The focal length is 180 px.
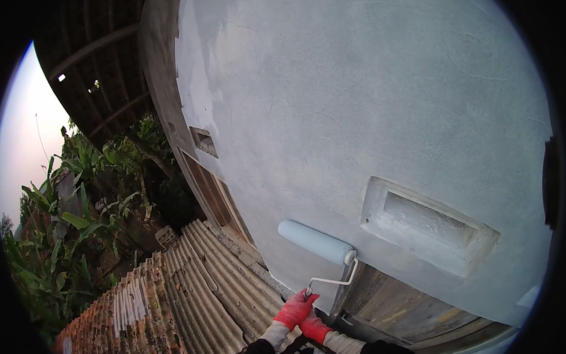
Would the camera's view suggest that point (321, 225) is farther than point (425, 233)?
Yes

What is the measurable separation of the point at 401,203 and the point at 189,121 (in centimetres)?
91.1

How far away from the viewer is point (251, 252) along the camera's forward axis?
1691mm

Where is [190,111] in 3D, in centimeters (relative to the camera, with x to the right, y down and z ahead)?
(-41.1, -29.9, 71.3)

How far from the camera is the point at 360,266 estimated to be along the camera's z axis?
0.464m

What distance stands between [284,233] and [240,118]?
1.140ft

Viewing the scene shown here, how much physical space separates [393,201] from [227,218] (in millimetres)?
1898

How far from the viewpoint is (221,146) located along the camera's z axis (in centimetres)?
63.3

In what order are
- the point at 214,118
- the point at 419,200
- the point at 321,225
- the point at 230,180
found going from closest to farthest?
the point at 419,200 → the point at 321,225 → the point at 214,118 → the point at 230,180

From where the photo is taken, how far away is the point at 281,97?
1.049 feet

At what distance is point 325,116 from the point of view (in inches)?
10.93

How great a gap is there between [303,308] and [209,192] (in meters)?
1.554

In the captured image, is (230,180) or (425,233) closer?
(425,233)

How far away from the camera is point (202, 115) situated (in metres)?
0.629

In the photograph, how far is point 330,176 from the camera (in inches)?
13.33

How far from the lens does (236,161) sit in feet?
1.987

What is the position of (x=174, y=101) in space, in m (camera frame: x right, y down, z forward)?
(-0.595, -0.426, 0.827)

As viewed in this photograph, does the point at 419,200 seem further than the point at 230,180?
No

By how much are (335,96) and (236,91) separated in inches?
10.20

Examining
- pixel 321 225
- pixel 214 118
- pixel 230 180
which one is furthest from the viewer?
pixel 230 180

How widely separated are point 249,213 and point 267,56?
0.673m

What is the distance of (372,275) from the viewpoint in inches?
22.38

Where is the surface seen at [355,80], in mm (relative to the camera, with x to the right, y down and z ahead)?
(97, -129, 206)
